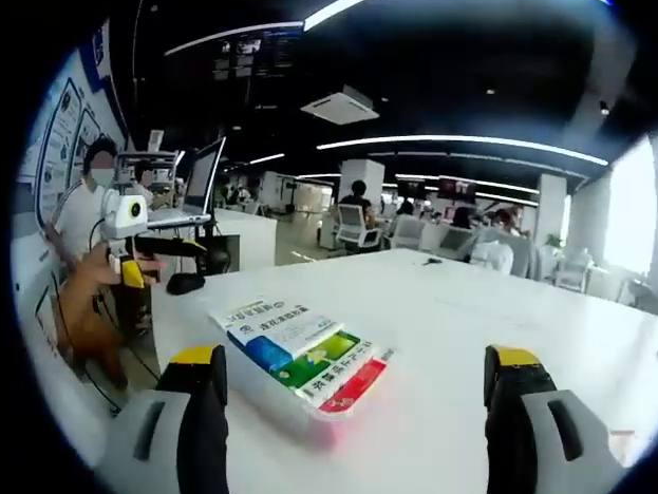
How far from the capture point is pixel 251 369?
24.3 cm

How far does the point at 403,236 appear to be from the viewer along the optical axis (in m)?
2.65

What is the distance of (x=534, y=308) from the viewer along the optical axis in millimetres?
434

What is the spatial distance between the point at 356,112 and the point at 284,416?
3.84 meters

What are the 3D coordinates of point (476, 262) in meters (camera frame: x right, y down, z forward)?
(0.901, 0.093, 1.160)

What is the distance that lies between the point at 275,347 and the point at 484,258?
1364 millimetres

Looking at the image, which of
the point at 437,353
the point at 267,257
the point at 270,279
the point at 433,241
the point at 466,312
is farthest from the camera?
the point at 433,241

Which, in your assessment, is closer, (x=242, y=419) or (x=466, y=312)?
(x=242, y=419)

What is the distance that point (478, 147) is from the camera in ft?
12.31

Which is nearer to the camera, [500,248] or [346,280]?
[346,280]

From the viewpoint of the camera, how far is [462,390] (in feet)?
0.68

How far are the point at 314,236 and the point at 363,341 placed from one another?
4.97 metres

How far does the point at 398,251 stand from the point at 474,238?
0.73 metres

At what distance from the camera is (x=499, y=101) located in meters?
1.94

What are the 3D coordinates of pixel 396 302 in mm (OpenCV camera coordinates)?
(156, 130, 495)

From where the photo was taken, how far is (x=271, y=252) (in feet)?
7.20

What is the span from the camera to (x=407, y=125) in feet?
11.68

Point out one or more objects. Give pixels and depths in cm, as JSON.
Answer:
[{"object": "white-and-blue box", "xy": [276, 320], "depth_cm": 26.2}, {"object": "laptop", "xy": [199, 188], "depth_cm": 64.9}]
